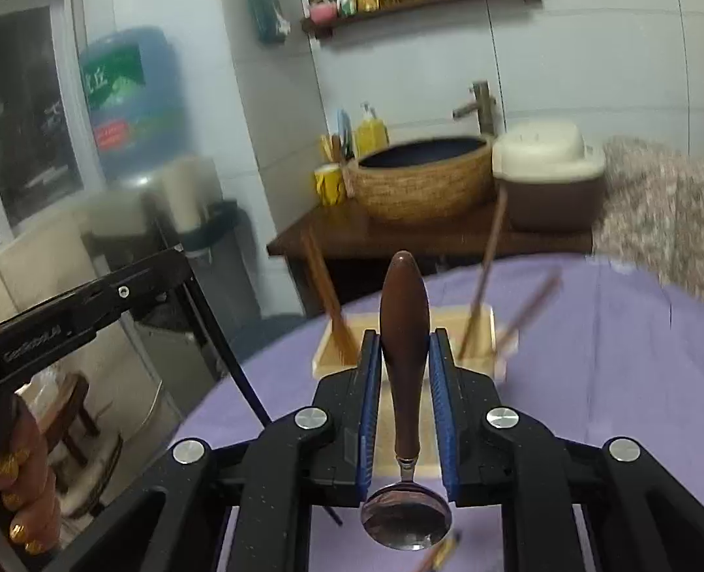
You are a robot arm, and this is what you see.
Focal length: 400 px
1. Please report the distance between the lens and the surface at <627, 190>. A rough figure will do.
Somewhere near 0.68 metres.
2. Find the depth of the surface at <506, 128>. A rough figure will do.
The surface at <506, 128> sits about 1.07 metres away.
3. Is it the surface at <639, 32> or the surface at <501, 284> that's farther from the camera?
Looks like the surface at <639, 32>.
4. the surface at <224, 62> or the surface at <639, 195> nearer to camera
The nearer one is the surface at <639, 195>.
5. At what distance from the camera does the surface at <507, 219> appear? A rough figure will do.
I'd say 0.81 metres.
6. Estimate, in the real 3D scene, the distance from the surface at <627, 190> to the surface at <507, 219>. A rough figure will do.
Close to 0.28 metres.
